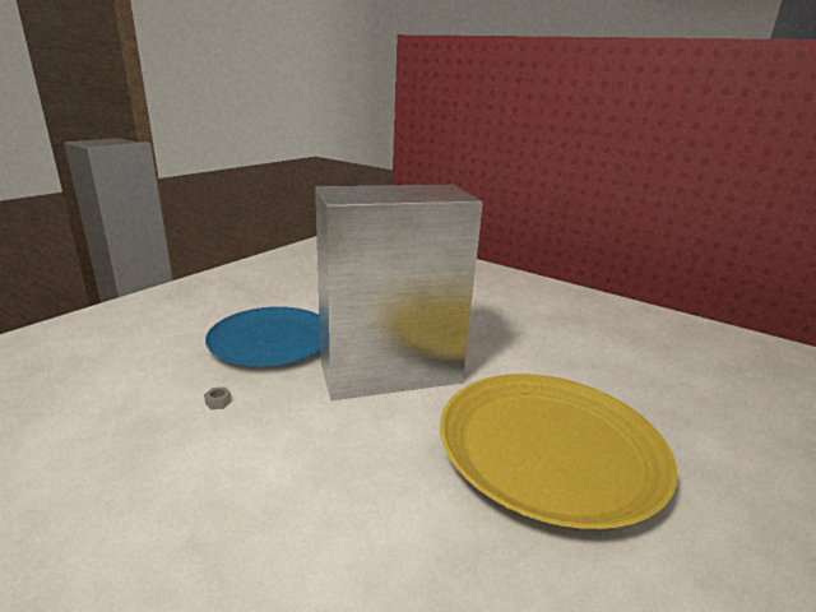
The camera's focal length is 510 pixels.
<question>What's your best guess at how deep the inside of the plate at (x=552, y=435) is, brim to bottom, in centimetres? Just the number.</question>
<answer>1.2</answer>
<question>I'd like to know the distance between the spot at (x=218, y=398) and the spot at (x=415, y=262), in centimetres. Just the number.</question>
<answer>20.5</answer>
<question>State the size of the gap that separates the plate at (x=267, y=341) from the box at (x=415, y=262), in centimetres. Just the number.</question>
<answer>0.5</answer>
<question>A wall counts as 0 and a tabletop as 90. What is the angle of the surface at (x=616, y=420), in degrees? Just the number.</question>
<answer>61</answer>
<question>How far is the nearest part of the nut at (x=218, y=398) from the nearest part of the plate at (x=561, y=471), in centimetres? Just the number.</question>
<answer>18.4</answer>
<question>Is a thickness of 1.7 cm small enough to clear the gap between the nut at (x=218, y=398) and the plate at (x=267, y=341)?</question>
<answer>Yes.</answer>
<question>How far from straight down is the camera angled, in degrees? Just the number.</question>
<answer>65</answer>
